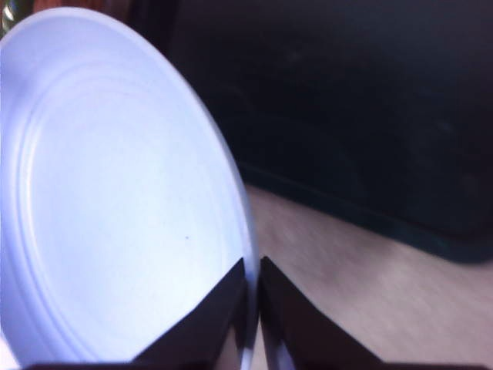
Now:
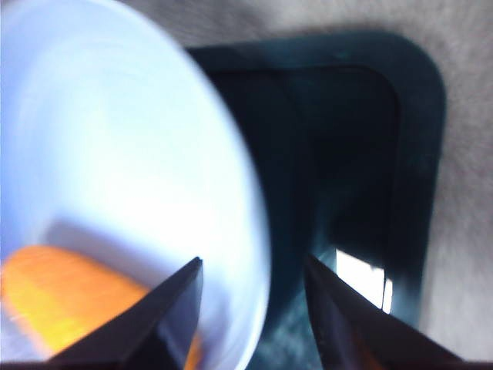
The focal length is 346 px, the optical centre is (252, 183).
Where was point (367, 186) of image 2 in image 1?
out of view
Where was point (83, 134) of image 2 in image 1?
out of view
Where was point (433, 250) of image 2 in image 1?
out of view
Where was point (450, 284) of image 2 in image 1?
out of view
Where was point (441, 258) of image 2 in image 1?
out of view
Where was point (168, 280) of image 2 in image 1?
on the gripper
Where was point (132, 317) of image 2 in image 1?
on the gripper
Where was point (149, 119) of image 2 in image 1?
out of view
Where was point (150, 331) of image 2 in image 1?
on the gripper
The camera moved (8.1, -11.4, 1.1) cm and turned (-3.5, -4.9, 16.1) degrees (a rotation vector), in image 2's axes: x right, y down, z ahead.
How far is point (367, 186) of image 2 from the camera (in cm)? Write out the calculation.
In image 1: out of view, so can't triangulate
Estimated depth ≈ 12.2 cm
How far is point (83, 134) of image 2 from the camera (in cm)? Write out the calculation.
In image 1: out of view, so can't triangulate
Estimated depth ≈ 18.5 cm
